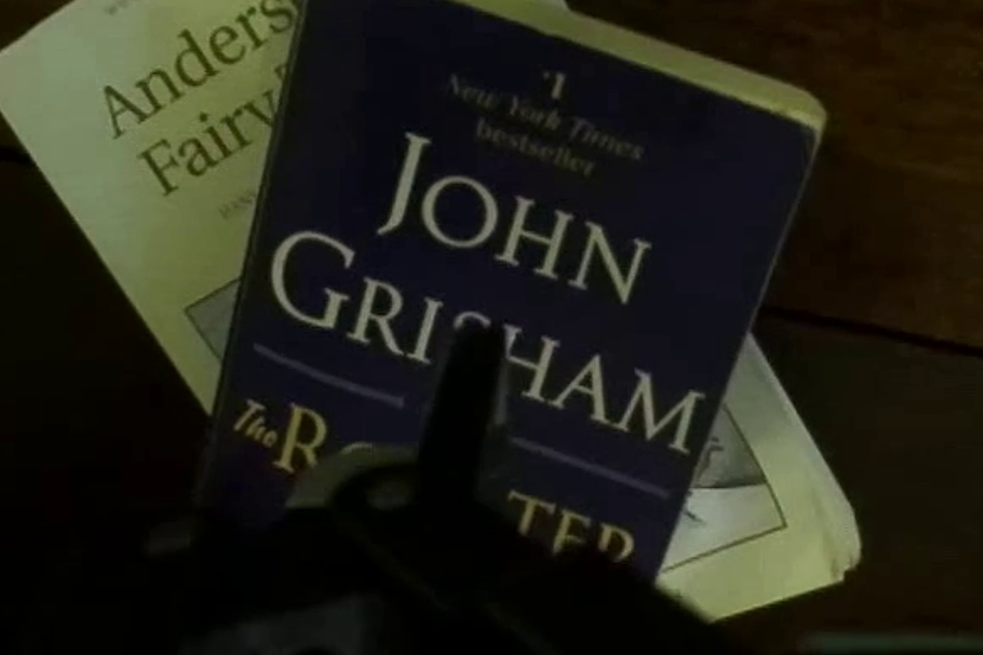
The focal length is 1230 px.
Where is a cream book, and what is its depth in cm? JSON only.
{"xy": [132, 88], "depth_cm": 29.0}
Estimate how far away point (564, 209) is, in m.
0.25
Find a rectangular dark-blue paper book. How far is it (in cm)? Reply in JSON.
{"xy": [536, 172], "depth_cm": 24.5}
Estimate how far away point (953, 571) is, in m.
0.31
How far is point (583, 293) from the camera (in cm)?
25.0
